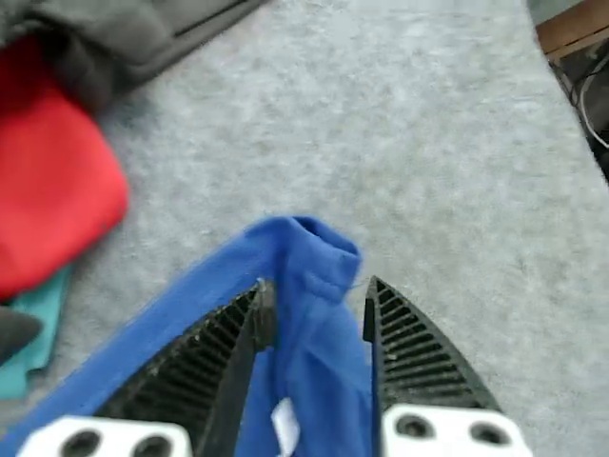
Input: which one closer to camera, the point at x=267, y=98 or the red shirt located at x=47, y=189?
1) the point at x=267, y=98
2) the red shirt located at x=47, y=189
Output: 2
